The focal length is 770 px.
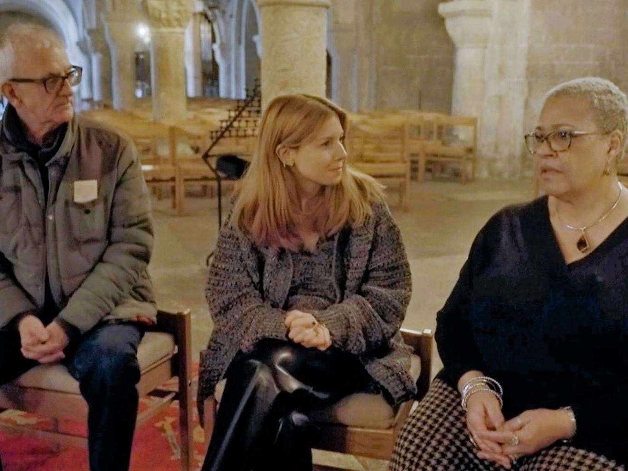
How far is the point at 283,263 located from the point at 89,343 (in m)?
0.55

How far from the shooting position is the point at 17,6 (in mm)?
31715

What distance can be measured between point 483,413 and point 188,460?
998 mm

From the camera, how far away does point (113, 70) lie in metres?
14.7

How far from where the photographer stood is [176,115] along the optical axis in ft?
33.0

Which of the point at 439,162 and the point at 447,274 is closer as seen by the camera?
the point at 447,274

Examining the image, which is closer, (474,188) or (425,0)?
(474,188)

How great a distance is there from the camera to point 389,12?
10919mm

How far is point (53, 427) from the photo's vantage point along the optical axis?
8.10 feet

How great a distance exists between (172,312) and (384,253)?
672 mm

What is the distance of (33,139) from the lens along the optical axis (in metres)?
2.19

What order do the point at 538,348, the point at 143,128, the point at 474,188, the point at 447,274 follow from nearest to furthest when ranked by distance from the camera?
the point at 538,348 < the point at 447,274 < the point at 143,128 < the point at 474,188

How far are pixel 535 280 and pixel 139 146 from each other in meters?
7.31

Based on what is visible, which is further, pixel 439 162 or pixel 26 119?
pixel 439 162

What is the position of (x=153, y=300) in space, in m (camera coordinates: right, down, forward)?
(-0.48, 0.19, 2.31)

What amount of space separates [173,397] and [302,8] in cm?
401

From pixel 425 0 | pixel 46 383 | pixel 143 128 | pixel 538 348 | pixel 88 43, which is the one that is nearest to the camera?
pixel 538 348

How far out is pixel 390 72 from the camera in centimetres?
1115

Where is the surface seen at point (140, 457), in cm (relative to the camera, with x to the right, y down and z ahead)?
(-56, 72, 250)

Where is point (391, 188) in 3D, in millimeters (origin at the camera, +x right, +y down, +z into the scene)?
(866, -531, 8691)

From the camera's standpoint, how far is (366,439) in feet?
5.95

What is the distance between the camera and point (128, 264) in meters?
2.20

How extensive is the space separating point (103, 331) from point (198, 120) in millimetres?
7161
